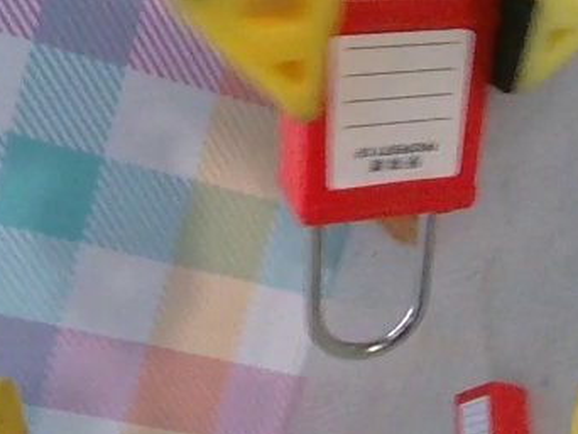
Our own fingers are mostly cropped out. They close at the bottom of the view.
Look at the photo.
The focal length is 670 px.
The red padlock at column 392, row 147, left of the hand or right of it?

right

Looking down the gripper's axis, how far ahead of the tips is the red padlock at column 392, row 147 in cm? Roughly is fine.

5

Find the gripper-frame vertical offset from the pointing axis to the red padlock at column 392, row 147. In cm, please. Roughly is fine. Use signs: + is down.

-2

